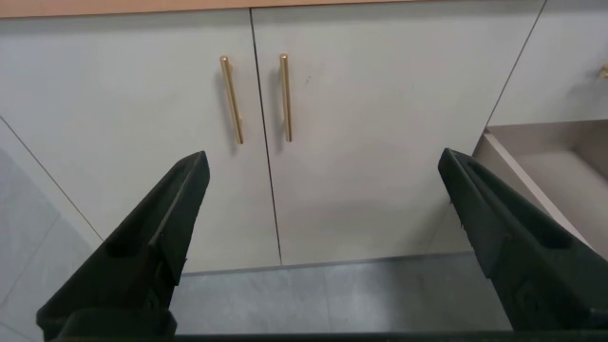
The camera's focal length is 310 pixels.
Who is nearer to the camera, the spot at pixel [104, 117] or the spot at pixel [269, 201]? the spot at pixel [104, 117]
Would the spot at pixel [312, 229] be more than 500 mm from the camera in this shot? yep
What's the front-to-back distance from the spot at pixel [392, 199] to the spot at pixel [379, 314], relative to the camera? 158 mm
how far away is the spot at pixel [272, 276] from the camera in this shot 922 mm
Give the depth of the spot at pixel [448, 241] relative to the camera. 847 mm
Estimate the distance that separates the spot at pixel [448, 241] and the spot at pixel [269, 201]. 526 mm
